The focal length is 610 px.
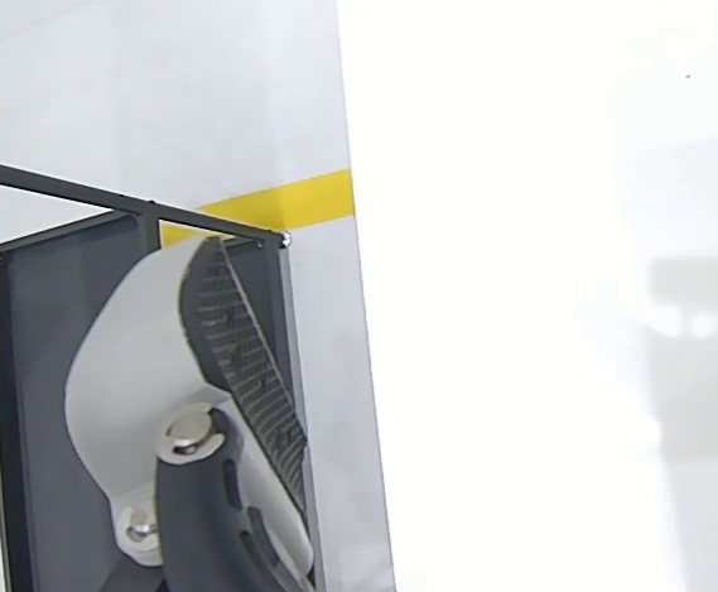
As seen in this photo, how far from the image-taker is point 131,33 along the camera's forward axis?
5.173ft

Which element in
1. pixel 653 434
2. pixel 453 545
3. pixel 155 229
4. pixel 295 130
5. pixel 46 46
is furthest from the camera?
pixel 46 46

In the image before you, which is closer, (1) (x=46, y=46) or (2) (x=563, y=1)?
(2) (x=563, y=1)

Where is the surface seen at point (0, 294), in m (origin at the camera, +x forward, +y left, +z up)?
(1.191, 0.607, 0.004)

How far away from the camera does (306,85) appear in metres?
1.321

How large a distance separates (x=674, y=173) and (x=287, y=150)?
1019 mm

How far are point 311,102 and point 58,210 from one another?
2.415 feet

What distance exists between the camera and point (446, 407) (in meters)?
0.481

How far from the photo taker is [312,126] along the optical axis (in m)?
1.303

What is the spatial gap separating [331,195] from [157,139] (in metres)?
0.490

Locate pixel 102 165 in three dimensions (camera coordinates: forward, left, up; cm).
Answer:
(158.6, 59.6, 31.0)

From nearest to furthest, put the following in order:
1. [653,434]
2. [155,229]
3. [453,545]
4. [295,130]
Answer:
[653,434] < [453,545] < [155,229] < [295,130]

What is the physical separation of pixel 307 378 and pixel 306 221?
316mm

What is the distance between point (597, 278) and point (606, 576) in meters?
0.216

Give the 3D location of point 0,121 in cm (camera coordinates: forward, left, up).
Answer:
(177.7, 92.2, 45.6)

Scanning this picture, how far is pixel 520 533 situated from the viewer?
0.445 meters

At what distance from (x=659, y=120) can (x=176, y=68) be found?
1318mm

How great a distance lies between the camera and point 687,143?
0.405m

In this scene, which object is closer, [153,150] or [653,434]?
[653,434]

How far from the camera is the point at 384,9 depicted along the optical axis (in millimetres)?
531

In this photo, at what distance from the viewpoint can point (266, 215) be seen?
134.8 cm

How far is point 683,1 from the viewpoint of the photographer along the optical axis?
41.0 cm

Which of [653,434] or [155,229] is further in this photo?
[155,229]
